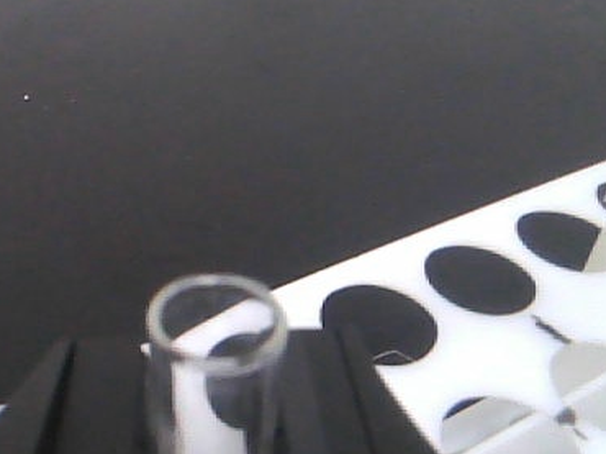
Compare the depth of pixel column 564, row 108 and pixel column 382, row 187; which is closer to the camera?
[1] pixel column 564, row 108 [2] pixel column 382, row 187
2
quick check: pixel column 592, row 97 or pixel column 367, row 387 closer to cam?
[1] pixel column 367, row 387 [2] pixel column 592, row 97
1
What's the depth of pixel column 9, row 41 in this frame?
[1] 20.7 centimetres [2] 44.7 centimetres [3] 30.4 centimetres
2
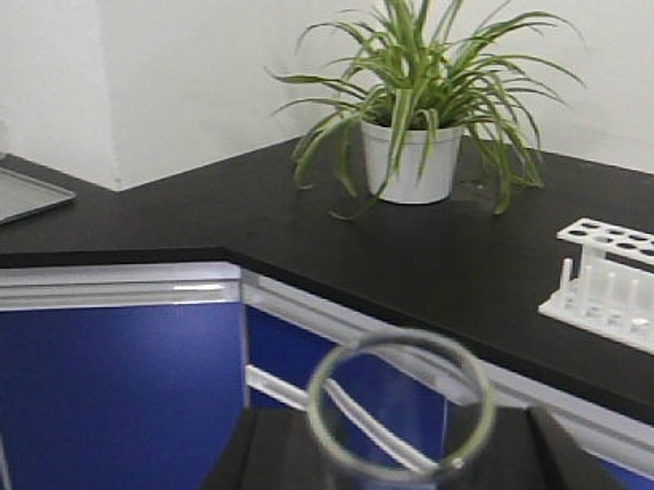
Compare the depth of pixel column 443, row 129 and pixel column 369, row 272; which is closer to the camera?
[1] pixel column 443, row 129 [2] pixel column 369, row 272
2
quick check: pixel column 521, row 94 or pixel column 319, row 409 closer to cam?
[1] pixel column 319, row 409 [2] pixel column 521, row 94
1
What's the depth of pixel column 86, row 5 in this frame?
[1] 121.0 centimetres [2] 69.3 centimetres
1
